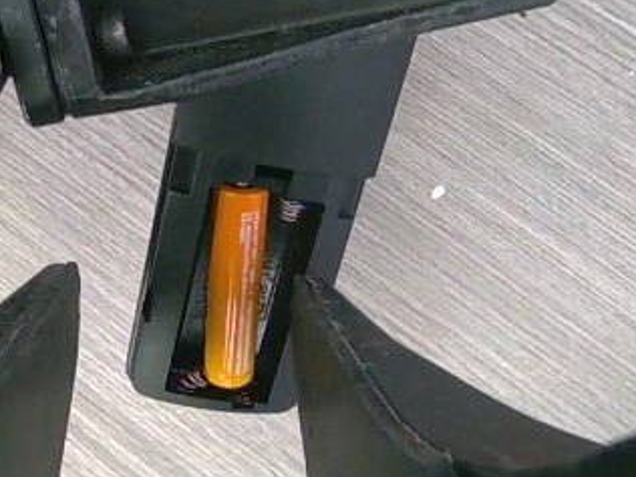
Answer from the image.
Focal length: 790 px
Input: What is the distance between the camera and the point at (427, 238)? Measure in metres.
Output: About 0.316 metres from the camera.
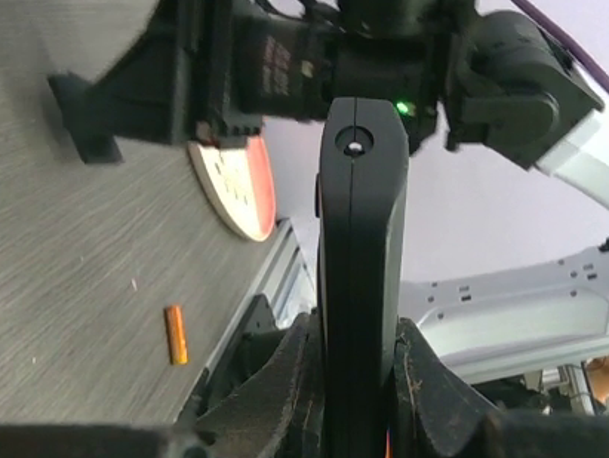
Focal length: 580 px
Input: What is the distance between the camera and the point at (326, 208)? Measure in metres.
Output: About 0.087 metres from the camera.
